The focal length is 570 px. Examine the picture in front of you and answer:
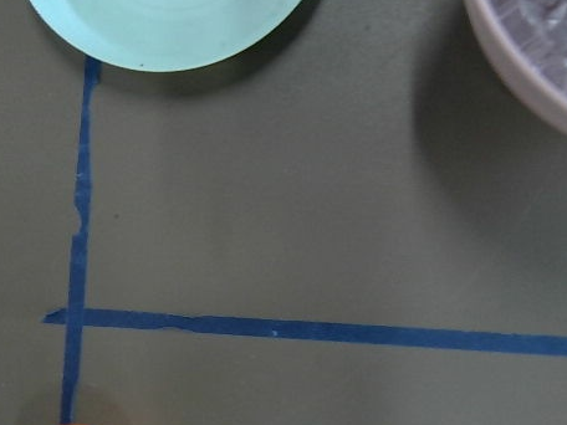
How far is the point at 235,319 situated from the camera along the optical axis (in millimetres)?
315

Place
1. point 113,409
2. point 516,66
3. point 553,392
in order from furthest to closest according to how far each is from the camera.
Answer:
1. point 113,409
2. point 553,392
3. point 516,66

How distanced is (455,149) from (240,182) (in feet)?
0.386

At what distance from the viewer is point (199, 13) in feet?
1.071

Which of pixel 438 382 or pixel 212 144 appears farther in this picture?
pixel 212 144

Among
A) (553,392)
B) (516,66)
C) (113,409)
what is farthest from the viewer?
(113,409)

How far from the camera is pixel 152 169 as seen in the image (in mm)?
327

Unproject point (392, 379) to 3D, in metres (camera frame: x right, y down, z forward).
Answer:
(0.057, 0.088, 0.302)

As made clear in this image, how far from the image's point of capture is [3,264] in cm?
33.4

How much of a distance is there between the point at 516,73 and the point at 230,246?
17.0cm

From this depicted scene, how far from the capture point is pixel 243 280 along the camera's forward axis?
0.316m

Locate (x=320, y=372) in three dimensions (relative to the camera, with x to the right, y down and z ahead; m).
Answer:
(0.020, 0.086, 0.307)

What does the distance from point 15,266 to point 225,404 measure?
0.146m

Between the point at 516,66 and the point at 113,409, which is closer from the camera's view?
the point at 516,66

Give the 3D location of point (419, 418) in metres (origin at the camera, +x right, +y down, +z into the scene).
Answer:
(0.071, 0.108, 0.299)

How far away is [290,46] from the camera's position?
0.323 metres

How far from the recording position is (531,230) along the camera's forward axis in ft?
0.982

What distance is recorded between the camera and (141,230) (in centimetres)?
32.5

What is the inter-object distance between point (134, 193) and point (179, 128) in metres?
0.045

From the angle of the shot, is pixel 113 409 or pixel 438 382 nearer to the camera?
pixel 438 382

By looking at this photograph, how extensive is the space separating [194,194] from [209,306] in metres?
0.063

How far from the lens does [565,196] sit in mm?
299

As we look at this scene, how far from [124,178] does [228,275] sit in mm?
82
